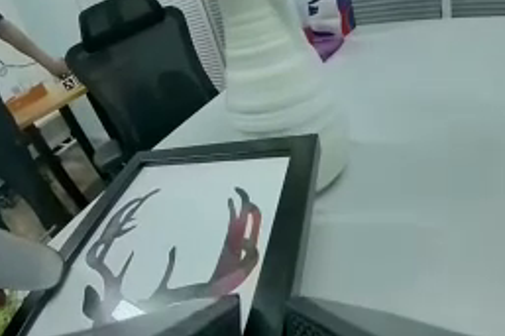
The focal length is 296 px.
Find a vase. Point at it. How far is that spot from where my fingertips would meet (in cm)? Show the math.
Where the fingertips would meet: pixel (244, 297), depth ≈ 10.7 cm
Vase: pixel (270, 40), depth ≈ 18.6 cm
Forward = object depth - fingertip depth = 18.6 - 10.7 = 7.9 cm
Right of the fingertips ≈ 1.2 cm
Down from the fingertips ≈ -13.0 cm
Straight-line distance = √(forward² + right² + down²) = √(7.9² + 1.2² + (-13.0)²) = 15.3 cm
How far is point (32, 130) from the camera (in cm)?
149.0
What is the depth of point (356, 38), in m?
0.590
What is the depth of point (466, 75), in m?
0.337
